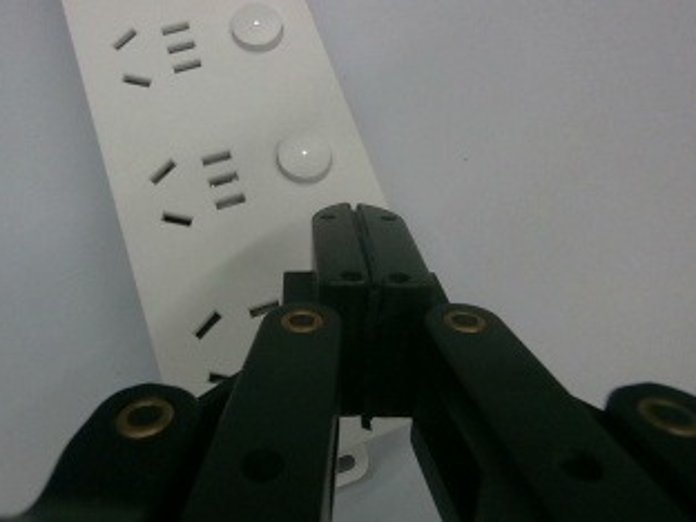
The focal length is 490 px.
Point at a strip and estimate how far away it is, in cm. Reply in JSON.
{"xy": [215, 134], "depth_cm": 13.0}
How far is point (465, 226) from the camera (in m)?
0.162
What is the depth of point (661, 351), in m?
0.155
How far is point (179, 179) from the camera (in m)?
0.127
